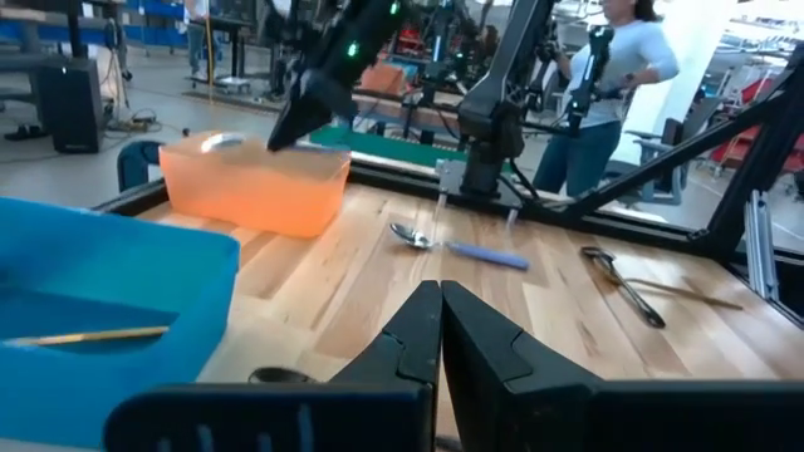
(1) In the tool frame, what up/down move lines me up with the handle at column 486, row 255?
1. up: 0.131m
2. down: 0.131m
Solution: 2
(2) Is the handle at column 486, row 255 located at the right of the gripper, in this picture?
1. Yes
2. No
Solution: 1
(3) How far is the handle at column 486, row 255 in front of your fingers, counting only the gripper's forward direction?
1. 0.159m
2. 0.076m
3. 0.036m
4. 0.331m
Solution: 4
